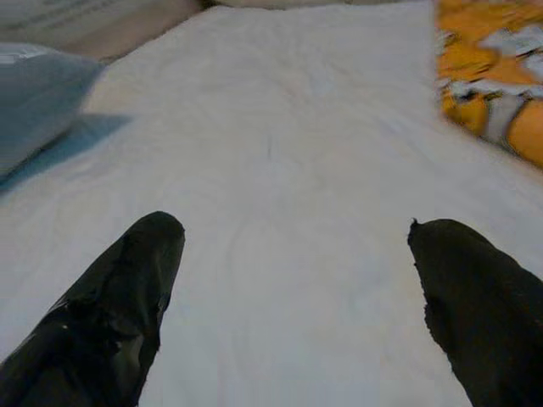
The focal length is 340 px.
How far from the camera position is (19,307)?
0.317 metres

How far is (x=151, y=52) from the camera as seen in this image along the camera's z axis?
810 millimetres

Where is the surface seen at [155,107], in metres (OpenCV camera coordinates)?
(-0.200, -0.159, 0.596)

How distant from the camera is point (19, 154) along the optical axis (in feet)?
1.504

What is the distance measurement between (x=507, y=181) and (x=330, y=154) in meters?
0.198

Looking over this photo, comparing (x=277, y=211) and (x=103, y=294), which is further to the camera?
(x=277, y=211)

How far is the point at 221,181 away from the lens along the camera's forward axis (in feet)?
1.395

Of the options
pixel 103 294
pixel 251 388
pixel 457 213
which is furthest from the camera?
pixel 457 213

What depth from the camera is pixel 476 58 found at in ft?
1.897

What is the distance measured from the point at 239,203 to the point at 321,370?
0.201 m

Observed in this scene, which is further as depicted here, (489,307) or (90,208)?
(90,208)

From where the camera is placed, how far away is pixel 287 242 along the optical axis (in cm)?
34.0

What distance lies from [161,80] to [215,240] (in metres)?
0.457

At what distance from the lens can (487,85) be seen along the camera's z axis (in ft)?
1.645

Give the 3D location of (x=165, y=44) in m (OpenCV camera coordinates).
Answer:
(-0.260, -0.379, 0.839)

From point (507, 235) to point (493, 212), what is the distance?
0.098 feet

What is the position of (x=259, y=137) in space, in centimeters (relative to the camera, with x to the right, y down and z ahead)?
(-1.7, -8.7, 49.0)

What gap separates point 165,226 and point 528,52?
70.9cm

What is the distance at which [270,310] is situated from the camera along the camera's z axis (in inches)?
11.28

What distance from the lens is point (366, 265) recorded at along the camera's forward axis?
1.012 feet

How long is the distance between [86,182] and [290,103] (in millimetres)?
323

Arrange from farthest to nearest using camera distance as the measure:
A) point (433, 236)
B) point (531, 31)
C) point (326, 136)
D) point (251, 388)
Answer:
point (531, 31) > point (326, 136) > point (251, 388) > point (433, 236)

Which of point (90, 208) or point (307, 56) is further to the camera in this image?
point (307, 56)
